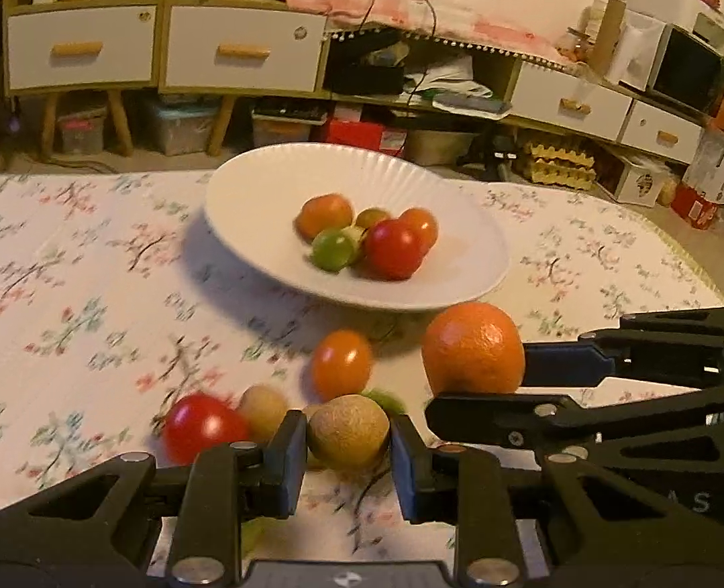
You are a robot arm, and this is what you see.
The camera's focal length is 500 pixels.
Depth difference? the low sideboard located at [583, 99] vs. point [644, 466]. No need to be exact. Answer in a sentence. Answer: Subtracting the depth of point [644, 466] from that of the low sideboard located at [583, 99] gives 1208 mm.
Depth difference? the microwave located at [686, 66] vs. point [654, 391]. No need to be exact. Answer in a sentence. Answer: Subtracting the depth of point [654, 391] from that of the microwave located at [686, 66] gives 977 mm.
Depth difference? point [107, 198] vs. point [635, 517]. No need to be exact. Answer in a sentence. Answer: Subtracting the depth of point [635, 517] from that of point [107, 198] gives 284 mm.
